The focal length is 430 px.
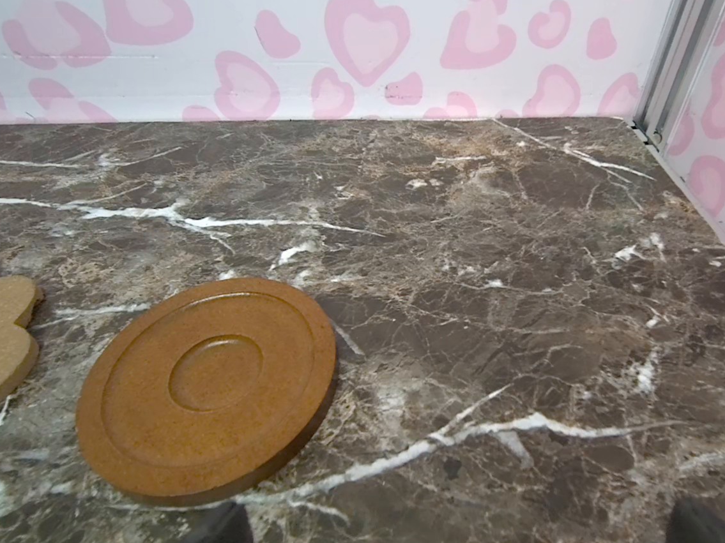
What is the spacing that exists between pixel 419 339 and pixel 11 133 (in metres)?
0.381

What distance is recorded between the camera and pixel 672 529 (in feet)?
0.260

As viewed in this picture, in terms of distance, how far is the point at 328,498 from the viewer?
18.4cm

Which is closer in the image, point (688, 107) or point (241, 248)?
point (241, 248)

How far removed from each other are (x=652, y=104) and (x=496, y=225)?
0.264 metres

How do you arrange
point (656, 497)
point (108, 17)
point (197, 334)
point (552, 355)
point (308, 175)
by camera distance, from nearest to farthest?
point (656, 497), point (552, 355), point (197, 334), point (308, 175), point (108, 17)

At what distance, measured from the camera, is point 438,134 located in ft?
1.245

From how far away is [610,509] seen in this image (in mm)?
161

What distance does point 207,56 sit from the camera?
0.420 metres

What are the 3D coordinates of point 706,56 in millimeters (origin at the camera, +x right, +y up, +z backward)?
(319, 190, -345)

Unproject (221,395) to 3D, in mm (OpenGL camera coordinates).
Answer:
(-60, -53, -212)

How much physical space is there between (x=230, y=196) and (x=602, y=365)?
268 millimetres

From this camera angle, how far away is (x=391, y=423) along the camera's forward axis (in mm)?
201

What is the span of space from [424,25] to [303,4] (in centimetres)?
10.3

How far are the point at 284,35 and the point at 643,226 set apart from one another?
1.103 feet

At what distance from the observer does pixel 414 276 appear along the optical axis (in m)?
0.261

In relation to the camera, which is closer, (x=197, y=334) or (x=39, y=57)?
(x=197, y=334)

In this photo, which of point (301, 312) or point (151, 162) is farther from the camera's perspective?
point (151, 162)

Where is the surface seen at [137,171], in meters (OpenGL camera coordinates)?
(-0.160, 0.069, -0.365)

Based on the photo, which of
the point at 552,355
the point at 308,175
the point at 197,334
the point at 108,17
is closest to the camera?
the point at 552,355

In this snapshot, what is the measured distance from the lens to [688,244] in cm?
25.8

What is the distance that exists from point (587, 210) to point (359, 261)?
17.0 centimetres

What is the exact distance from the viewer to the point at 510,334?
0.740ft
